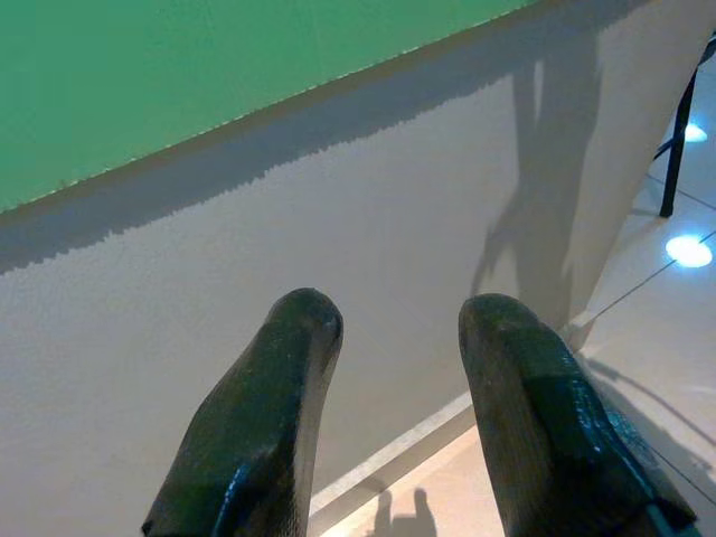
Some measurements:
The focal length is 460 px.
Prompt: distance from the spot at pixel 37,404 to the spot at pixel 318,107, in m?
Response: 0.237 m.

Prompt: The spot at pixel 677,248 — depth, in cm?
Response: 90.1 cm.

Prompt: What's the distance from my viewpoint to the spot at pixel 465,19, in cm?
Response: 25.6 cm.

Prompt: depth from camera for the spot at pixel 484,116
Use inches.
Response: 13.1 in.

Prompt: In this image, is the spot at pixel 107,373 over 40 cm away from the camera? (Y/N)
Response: N.

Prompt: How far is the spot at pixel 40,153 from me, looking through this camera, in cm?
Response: 17.9 cm.

